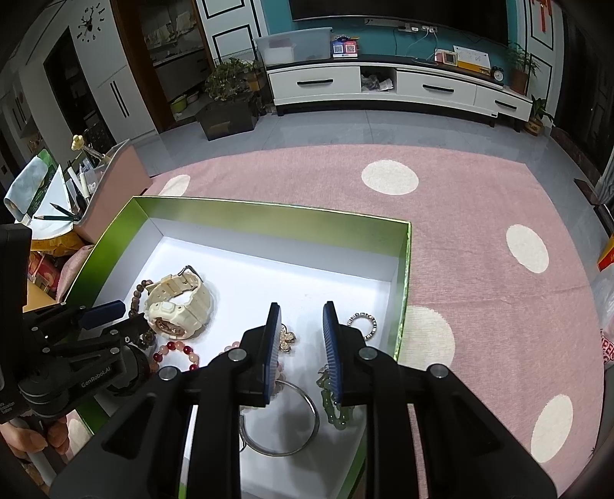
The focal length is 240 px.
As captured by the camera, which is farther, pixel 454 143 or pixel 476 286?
pixel 454 143

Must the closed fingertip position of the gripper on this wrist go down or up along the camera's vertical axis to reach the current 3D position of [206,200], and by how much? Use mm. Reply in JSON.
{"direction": "up", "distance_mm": 75}

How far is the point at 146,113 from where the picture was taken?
1.762 meters

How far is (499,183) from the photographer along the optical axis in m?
0.236

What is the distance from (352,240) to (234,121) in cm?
157.9

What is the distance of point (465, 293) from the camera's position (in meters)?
0.166

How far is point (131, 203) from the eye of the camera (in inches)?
8.18

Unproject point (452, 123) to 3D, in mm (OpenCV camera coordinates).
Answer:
(1022, -863, 1222)

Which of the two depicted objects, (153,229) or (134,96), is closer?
(153,229)

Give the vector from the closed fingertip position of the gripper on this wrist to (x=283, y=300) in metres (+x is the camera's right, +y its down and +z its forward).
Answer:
(-0.018, 0.006, 0.062)

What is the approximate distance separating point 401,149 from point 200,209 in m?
0.276

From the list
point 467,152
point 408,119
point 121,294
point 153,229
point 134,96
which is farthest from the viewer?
point 134,96

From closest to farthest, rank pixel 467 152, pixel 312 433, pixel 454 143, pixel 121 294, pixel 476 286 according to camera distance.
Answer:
pixel 312 433 < pixel 476 286 < pixel 121 294 < pixel 467 152 < pixel 454 143

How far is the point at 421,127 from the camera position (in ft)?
3.952

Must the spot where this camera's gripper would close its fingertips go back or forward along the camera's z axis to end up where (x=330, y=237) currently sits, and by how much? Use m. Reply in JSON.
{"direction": "forward", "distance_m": 0.034}

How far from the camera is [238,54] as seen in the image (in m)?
1.311

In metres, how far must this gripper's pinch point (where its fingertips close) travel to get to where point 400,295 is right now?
0.053

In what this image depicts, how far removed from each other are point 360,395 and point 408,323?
11.9 cm

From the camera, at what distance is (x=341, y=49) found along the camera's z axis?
1.107 metres

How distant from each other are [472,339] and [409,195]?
168 millimetres

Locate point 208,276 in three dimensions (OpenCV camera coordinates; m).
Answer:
(-0.094, 0.027, 0.218)

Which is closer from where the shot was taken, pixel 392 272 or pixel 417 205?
pixel 392 272

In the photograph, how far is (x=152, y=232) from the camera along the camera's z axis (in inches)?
9.64

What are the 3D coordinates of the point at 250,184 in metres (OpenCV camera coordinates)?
(-0.071, -0.086, 0.299)

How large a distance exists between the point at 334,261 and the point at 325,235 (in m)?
0.029

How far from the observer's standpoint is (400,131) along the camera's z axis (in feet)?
3.908

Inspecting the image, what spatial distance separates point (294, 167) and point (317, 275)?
0.555 ft
